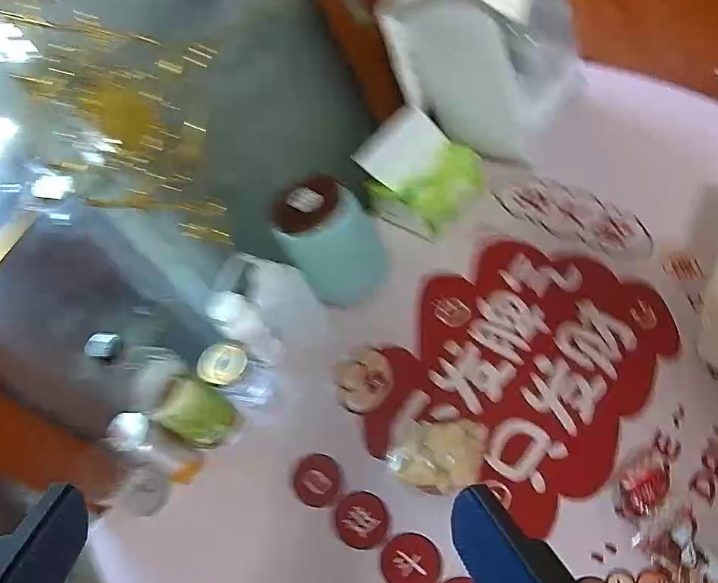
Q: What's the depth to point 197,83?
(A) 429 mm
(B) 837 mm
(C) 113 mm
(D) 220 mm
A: (A)
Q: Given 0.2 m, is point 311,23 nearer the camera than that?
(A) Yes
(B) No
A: (B)
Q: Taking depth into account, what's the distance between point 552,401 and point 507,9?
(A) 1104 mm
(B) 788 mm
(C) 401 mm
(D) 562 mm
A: (C)
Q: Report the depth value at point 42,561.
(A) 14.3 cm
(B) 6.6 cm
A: (B)
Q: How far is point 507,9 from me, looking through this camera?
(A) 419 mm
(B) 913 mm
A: (A)
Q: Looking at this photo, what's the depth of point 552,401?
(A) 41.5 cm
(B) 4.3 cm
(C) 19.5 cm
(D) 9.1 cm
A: (A)
